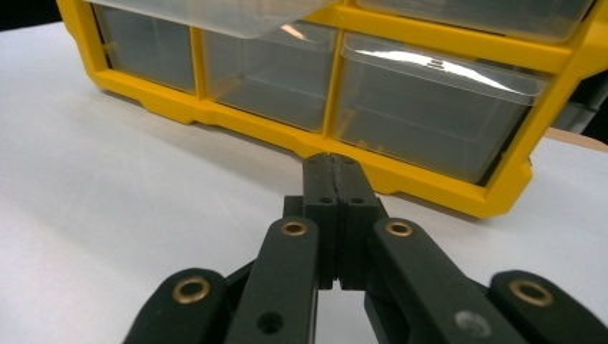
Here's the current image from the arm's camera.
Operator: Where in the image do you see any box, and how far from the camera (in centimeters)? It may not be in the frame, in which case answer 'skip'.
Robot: (400, 92), 20.3 cm
